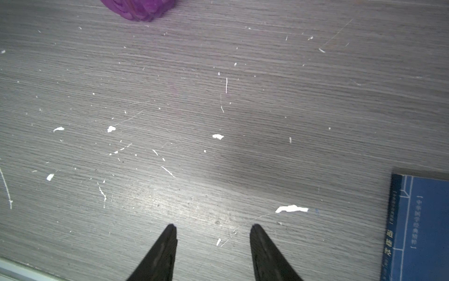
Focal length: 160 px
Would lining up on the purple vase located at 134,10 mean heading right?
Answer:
Nope.
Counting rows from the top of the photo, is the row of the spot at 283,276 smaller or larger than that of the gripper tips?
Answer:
Larger.
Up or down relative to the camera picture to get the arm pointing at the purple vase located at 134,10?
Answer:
Up.
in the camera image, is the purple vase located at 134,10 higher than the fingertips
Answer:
Yep.
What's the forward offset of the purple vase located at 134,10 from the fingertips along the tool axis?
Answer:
16.5 centimeters.
